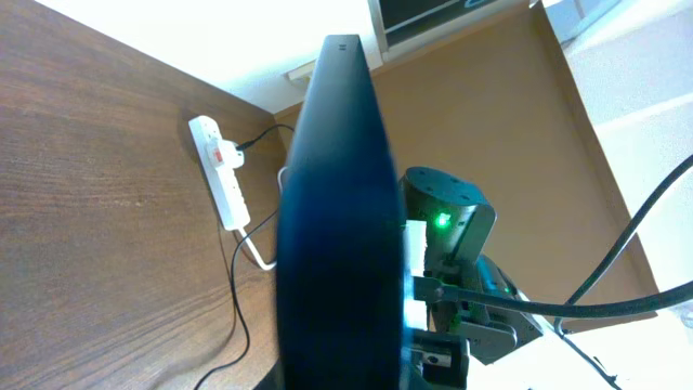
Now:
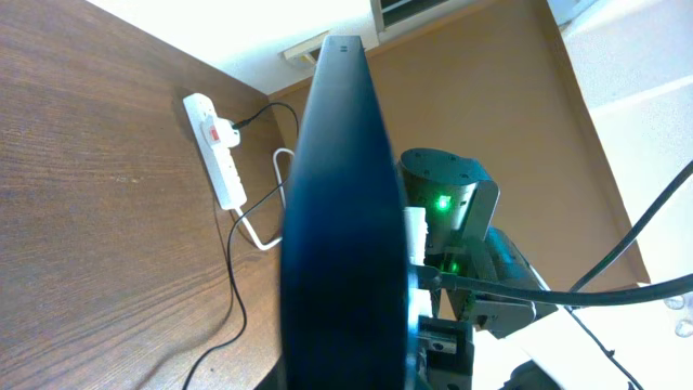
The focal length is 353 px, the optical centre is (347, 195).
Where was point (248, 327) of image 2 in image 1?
[250, 349]
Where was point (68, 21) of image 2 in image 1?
[79, 51]
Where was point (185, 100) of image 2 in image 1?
[191, 122]
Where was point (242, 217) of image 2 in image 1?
[245, 237]
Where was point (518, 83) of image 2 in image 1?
[521, 101]
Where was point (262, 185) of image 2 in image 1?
[266, 205]
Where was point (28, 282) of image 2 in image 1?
[29, 309]
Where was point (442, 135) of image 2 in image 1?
[446, 153]
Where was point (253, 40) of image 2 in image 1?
[258, 63]
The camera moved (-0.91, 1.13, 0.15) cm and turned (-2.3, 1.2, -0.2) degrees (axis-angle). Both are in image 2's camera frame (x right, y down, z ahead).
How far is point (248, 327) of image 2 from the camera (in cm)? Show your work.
Same point in image 1: (250, 349)
Lens distortion: small
Without the rotation = (250, 349) rotated by (2.3, -1.2, 0.2) degrees = (243, 333)
Disparity in y = 333 - 327 = 6 px, too small to triangulate
Depth: about 55.9 cm
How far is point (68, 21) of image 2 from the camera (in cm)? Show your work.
Same point in image 1: (79, 51)
Lens distortion: small
Without the rotation = (79, 51) rotated by (2.3, -1.2, 0.2) degrees = (63, 31)
Disparity in y = 31 - 21 = 10 px
Pixels from centre = 31 - 195 = -164 px
Depth = (focal length * move down - pixels from centre * move ahead) / disparity = (353 * 1.13 - (-164) * 0.15) / 10 = (398.89 - (-24.6)) / 10 = 423.49 / 10 = 42.3 cm
